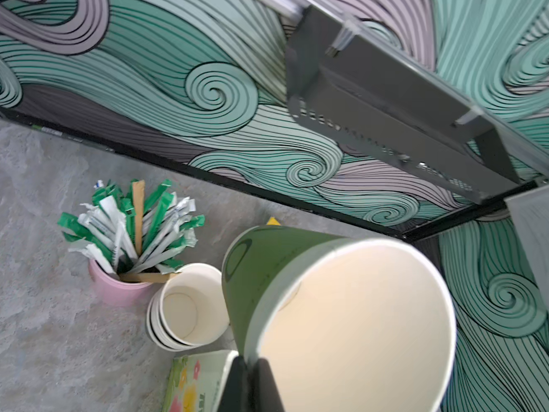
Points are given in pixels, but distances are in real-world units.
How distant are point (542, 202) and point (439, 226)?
0.269m

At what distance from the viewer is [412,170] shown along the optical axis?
44.0 cm

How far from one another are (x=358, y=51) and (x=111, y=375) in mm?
565

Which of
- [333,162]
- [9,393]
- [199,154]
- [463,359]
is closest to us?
[9,393]

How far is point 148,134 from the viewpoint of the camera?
56.2 cm

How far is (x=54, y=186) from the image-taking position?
458mm

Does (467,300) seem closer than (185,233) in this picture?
No

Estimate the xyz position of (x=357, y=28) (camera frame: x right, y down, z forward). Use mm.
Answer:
(105, -214, 377)

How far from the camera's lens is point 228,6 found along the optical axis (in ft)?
1.247

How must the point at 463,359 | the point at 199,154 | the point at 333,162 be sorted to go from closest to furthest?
1. the point at 199,154
2. the point at 333,162
3. the point at 463,359

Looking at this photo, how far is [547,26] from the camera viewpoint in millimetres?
425

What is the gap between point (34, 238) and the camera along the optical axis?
41.4cm

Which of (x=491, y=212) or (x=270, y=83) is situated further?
(x=491, y=212)

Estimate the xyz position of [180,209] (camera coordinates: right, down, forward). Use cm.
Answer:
(-12.2, 0.4, 34.9)

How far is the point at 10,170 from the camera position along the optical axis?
43.1 centimetres

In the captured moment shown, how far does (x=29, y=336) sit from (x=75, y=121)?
14.50 inches

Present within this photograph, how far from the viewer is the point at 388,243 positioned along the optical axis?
10.5 centimetres

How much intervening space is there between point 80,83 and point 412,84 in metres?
0.542

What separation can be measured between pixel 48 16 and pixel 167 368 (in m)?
0.527

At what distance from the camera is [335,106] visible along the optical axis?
1.038ft

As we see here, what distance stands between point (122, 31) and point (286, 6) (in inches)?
9.46

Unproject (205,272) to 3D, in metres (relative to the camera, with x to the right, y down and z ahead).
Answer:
(-0.087, 0.077, 0.343)

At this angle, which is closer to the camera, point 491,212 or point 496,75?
point 496,75
